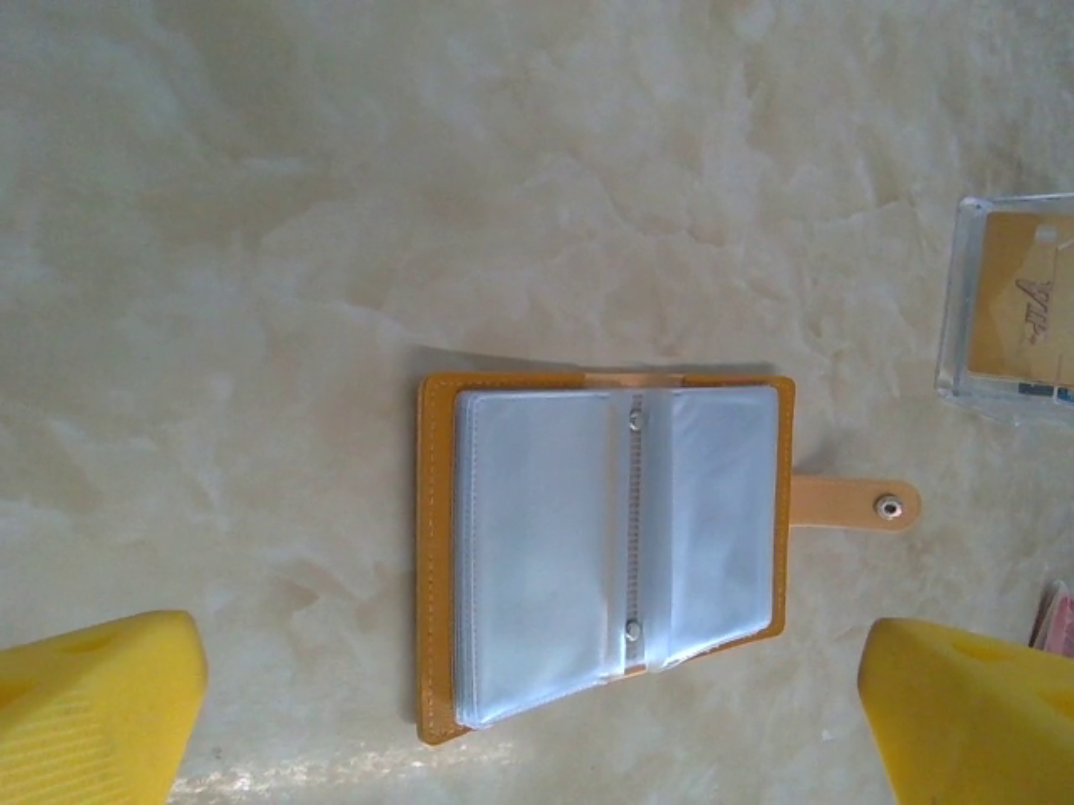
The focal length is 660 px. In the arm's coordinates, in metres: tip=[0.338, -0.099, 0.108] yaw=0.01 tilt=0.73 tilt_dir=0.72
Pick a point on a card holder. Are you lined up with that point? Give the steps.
Card holder: pixel (606, 512)
Going straight down, the gripper lands at: (325, 536)
Offset right in the picture ≈ 0.086 m
Offset up in the picture ≈ 0.001 m
Picture right, in the arm's axes = (cos(yaw), sin(yaw)) = (cos(0.01), sin(0.01)) = (1.000, 0.010)
Picture up, in the arm's axes = (-sin(yaw), cos(yaw)) = (-0.010, 1.000)
Move = offset right * picture right + offset up * picture up = 0.086 * (1.000, 0.010) + 0.001 * (-0.010, 1.000) = (0.086, 0.002) m
Target = tip + move = (0.338, -0.099) + (0.086, 0.002) = (0.424, -0.097) m
Length of the move = sqrt(0.086^2 + 0.002^2) = 0.086 m
Lined up (within 0.02 m)? 0.086 >= 0.02, so no
